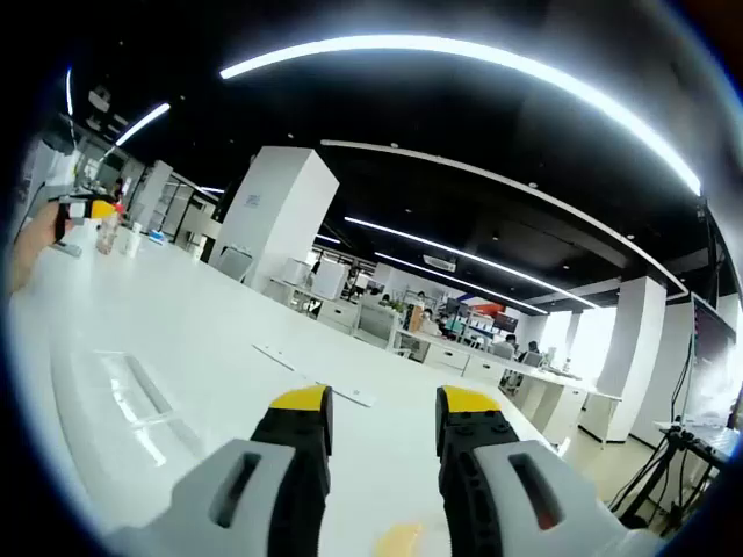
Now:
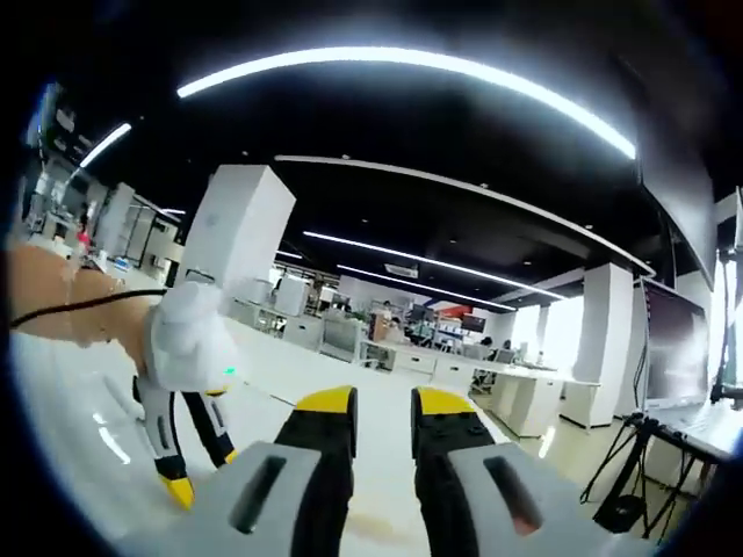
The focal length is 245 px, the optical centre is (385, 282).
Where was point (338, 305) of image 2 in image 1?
[372, 292]
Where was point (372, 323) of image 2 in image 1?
[408, 313]
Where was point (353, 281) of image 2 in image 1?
[389, 269]
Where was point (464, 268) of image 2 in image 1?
[502, 266]
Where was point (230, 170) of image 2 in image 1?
[273, 151]
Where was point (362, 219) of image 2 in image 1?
[406, 209]
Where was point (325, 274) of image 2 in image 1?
[362, 260]
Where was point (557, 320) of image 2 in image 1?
[587, 329]
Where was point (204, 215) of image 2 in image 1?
[245, 194]
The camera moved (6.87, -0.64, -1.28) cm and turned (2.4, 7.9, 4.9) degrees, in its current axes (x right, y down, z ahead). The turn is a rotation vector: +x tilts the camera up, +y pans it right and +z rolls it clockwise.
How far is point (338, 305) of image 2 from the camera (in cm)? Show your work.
Match in image 1: (372, 292)
Lens distortion: small
With the camera's turn undone = (372, 292) rotated by (-2.4, -7.9, -4.9) degrees = (339, 305)
Disparity in x = 339 − 338 = 1 px, too small to triangulate
Depth by eye ≈ 482.4 cm
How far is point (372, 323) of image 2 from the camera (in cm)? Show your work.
Match in image 1: (408, 313)
Lens distortion: small
With the camera's turn undone = (408, 313) rotated by (-2.4, -7.9, -4.9) degrees = (377, 323)
Disparity in x = 377 − 372 = 5 px, too small to triangulate
Depth by eye ≈ 250.1 cm
